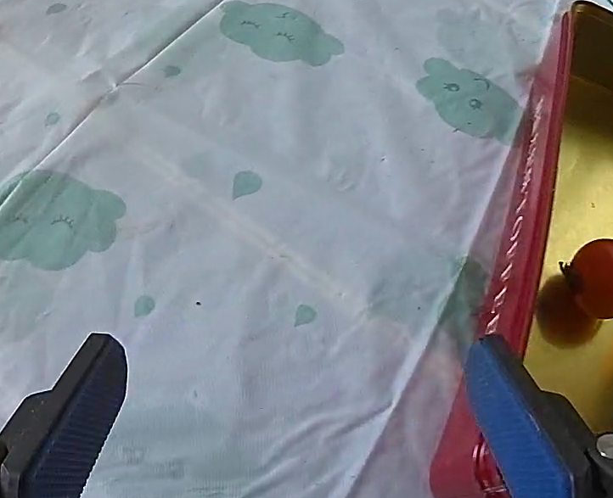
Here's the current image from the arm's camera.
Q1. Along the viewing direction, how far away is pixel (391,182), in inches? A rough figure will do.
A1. around 8 in

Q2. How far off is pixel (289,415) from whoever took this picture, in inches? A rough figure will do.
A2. around 7 in

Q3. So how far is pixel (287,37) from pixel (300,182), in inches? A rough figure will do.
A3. around 4 in

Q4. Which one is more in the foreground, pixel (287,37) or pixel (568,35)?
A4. pixel (568,35)

